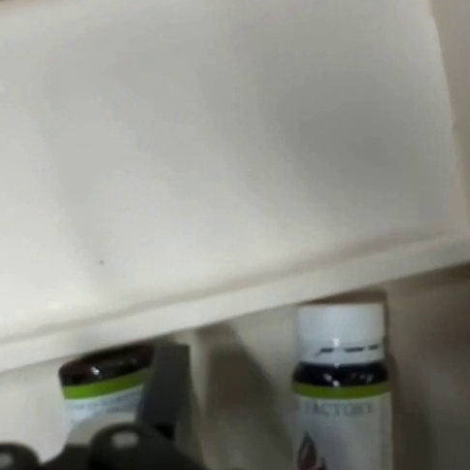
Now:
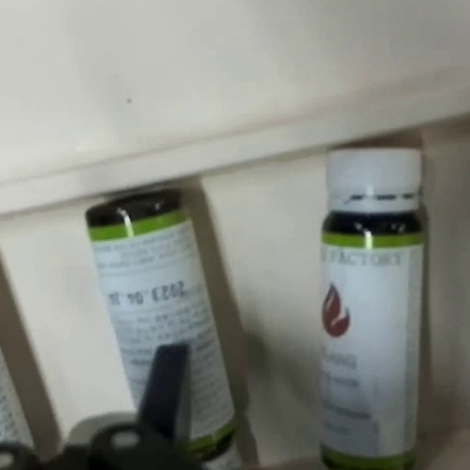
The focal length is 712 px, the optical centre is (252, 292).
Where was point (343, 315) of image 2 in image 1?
[319, 464]
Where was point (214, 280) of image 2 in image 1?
hidden
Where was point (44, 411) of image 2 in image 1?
out of view
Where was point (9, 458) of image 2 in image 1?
on the gripper
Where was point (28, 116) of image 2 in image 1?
[6, 278]
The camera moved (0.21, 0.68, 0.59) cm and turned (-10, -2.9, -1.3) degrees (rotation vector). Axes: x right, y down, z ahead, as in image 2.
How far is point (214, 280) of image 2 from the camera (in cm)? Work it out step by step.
In image 1: hidden, so can't triangulate
Depth ≈ 18.3 cm
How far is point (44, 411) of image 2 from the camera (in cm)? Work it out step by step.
In image 1: out of view, so can't triangulate
Depth ≈ 19.0 cm
